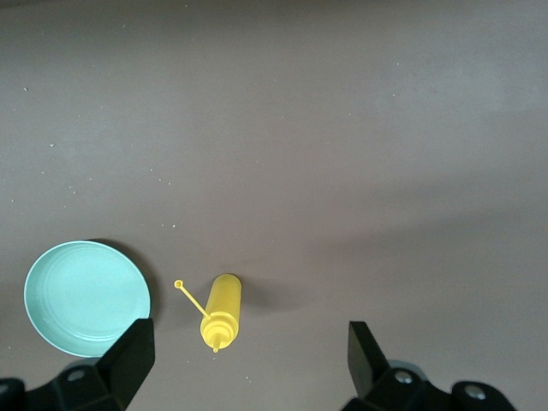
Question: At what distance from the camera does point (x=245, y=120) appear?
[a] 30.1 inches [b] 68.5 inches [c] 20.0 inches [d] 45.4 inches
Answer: [c]

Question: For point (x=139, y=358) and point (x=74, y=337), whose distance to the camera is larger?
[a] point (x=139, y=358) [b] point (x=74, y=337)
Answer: [b]

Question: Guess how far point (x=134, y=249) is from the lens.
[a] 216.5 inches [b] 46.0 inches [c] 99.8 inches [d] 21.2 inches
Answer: [d]

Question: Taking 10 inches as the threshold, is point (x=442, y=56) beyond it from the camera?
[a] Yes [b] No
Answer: [a]

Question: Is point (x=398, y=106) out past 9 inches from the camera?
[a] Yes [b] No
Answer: [a]

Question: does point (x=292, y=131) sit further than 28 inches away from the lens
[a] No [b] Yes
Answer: [a]

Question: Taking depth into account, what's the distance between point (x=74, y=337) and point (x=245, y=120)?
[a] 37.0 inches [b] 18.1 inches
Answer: [b]

